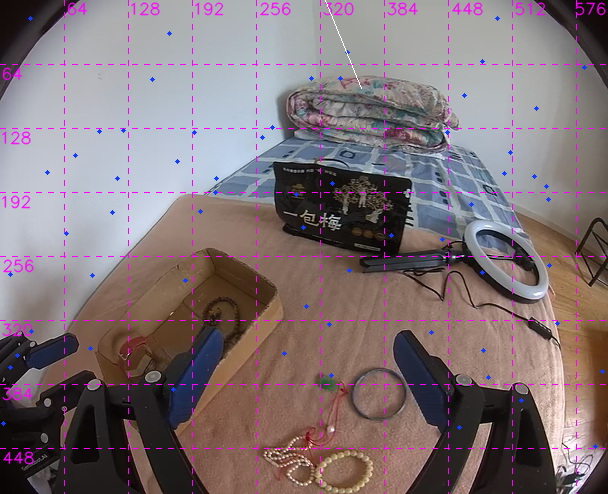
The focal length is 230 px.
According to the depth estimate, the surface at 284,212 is 427 millimetres from the camera.
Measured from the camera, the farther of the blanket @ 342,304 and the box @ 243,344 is the blanket.
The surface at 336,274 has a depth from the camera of 386 millimetres.
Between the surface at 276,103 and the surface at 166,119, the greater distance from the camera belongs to the surface at 276,103.
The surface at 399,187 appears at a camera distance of 316 millimetres.
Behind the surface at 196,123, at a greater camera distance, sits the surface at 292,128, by 506 millimetres.
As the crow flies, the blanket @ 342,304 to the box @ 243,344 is 160 millimetres.
